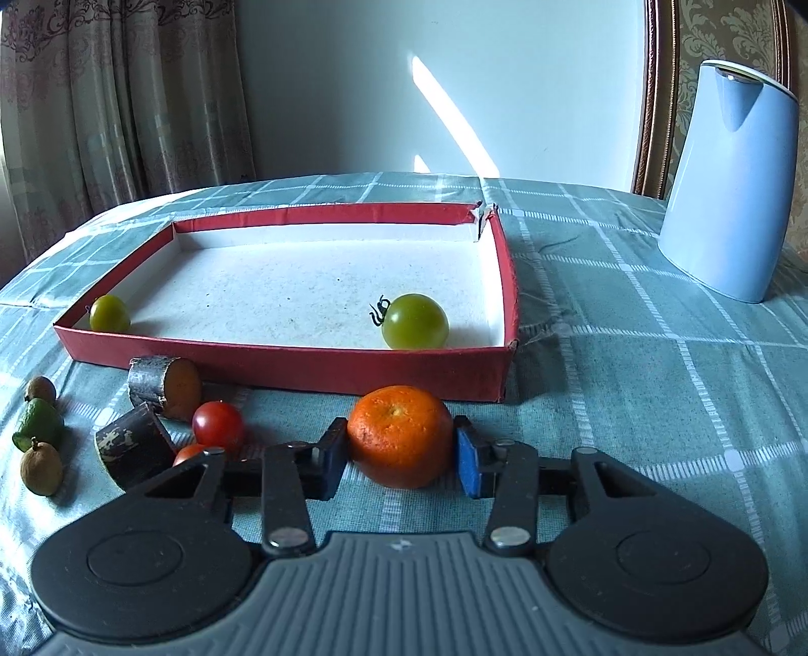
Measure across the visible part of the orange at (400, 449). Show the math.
Actual size ≈ 3.6 cm
Opposite edges: (400, 385), (400, 488)
Size in the image = 488 - 385 = 103 px
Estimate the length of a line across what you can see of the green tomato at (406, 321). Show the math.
Actual size ≈ 3.3 cm
Opposite edges: (383, 321), (447, 321)
Size in the image = 447 - 383 = 64 px
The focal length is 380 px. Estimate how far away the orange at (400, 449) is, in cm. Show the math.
Distance from the camera = focal length · actual size / size in the image = 380 · 3.6 / 103 = 13.3 cm
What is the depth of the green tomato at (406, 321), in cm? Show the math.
Distance from the camera = focal length · actual size / size in the image = 380 · 3.3 / 64 = 19.6 cm
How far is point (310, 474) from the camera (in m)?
0.094
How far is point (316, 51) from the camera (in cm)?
87.3
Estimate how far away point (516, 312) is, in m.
0.182
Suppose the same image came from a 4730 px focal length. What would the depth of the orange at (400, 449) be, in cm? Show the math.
Distance from the camera = focal length · actual size / size in the image = 4730 · 3.6 / 103 = 165.3 cm
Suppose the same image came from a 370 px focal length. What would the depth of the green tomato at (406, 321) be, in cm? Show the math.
Distance from the camera = focal length · actual size / size in the image = 370 · 3.3 / 64 = 19.1 cm
